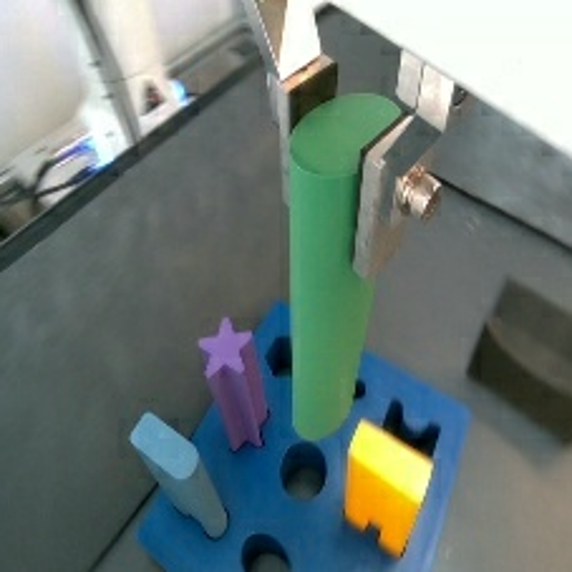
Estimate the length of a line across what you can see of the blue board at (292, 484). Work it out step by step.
True size ~ 23.0 cm
Edge pixels: (197, 431), (432, 563)
Size in the image = sqrt((432 - 197)**2 + (563 - 431)**2) = 270 px
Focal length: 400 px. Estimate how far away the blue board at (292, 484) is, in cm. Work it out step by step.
Distance from the camera = focal length * true size / size in the image = 400 * 23.0 / 270 = 34.1 cm
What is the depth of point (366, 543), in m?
0.33
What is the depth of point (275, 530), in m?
0.34
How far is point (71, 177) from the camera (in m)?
0.60
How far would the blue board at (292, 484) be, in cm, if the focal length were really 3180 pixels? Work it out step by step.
Distance from the camera = focal length * true size / size in the image = 3180 * 23.0 / 270 = 270.9 cm
